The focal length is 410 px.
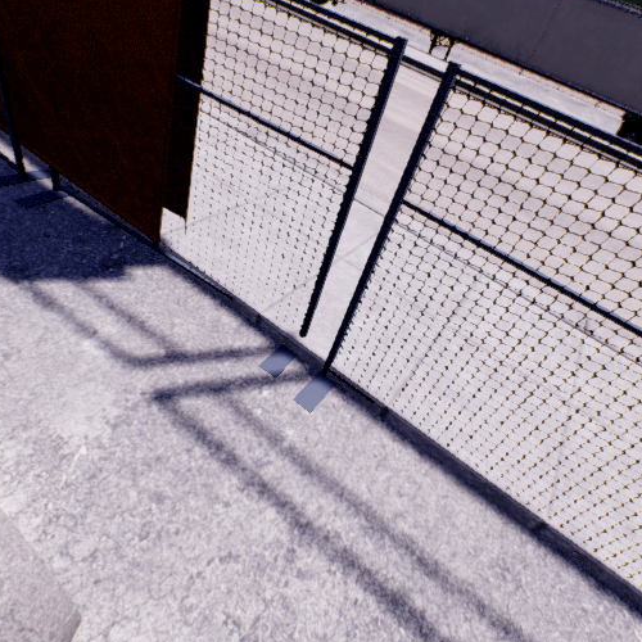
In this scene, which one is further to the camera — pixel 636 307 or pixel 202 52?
pixel 636 307

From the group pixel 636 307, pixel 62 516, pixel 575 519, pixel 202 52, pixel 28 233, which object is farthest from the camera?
pixel 636 307

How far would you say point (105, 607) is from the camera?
2.03 metres

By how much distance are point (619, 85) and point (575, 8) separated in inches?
127

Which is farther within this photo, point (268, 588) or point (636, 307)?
point (636, 307)

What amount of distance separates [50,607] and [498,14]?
20856mm

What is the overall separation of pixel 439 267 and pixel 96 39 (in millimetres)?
3666

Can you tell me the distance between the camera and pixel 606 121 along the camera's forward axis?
18.4 m

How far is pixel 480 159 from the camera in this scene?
8777 millimetres

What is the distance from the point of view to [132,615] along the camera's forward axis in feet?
6.67

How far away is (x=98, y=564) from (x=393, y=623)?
1.53m

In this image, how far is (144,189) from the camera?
10.3 ft

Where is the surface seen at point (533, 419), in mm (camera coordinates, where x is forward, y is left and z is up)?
(3334, -1735, -789)

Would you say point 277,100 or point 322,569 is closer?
point 322,569

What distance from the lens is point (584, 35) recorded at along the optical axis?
560 inches

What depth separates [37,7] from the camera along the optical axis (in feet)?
9.28

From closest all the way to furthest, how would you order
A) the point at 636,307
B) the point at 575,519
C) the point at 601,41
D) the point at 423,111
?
the point at 575,519 < the point at 636,307 < the point at 423,111 < the point at 601,41

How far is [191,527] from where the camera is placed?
234 centimetres

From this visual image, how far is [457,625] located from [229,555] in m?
1.30

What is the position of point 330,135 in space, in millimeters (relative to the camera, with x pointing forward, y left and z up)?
(7418, -189, 3459)

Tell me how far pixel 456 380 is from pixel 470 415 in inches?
12.8

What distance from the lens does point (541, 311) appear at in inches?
178

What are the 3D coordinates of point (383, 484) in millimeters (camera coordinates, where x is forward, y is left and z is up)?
(2783, -419, -1075)
